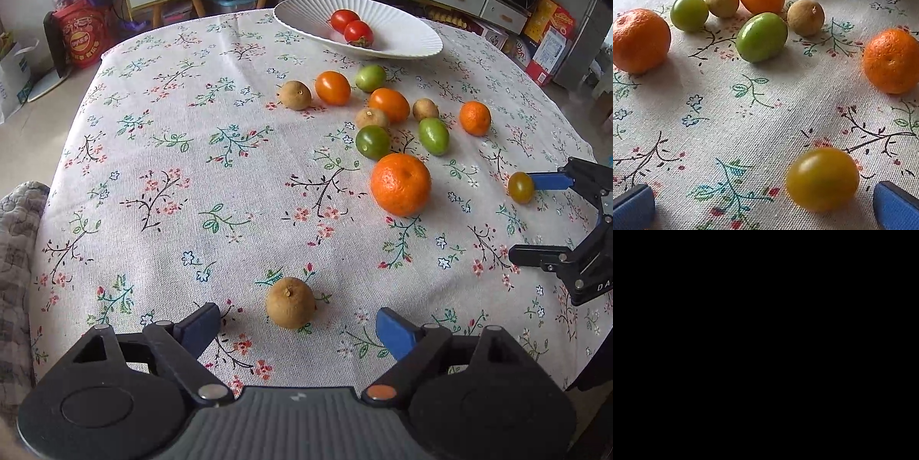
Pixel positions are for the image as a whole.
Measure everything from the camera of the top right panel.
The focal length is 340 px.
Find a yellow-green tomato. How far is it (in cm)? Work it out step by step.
Location: (822, 179)
Edges: (800, 205), (847, 154)
Apparent span = sqrt((847 - 800)^2 + (205 - 154)^2) = 69 px
Real span: about 2.9 cm
Depth = focal length * real span / apparent span = 340 * 2.9 / 69 = 14.3 cm
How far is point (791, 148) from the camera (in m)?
0.166
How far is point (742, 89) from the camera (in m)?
0.194
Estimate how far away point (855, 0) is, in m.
0.243
